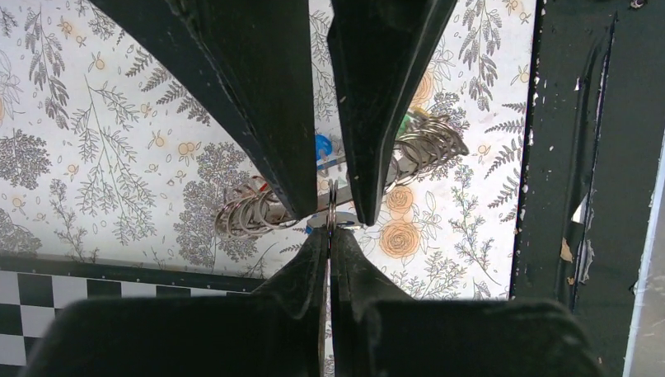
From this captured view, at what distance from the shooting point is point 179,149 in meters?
0.347

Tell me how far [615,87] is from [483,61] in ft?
0.398

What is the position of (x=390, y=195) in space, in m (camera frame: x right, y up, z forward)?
(0.056, -0.007, 0.344)

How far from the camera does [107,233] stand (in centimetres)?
36.7

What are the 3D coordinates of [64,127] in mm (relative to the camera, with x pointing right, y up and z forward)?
(-262, 60, 349)

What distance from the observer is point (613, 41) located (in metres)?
0.301

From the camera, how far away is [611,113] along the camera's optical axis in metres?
0.315

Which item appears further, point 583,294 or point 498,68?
point 583,294

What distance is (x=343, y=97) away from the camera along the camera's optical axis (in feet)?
0.249

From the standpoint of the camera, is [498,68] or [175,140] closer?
[498,68]

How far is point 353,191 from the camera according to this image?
0.103 meters

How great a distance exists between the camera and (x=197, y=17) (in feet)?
0.209

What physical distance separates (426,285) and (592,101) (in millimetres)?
231

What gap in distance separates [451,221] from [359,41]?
308 mm

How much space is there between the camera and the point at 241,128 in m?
0.087

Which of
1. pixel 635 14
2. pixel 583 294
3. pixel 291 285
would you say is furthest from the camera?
pixel 583 294

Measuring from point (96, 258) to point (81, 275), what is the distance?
0.072ft
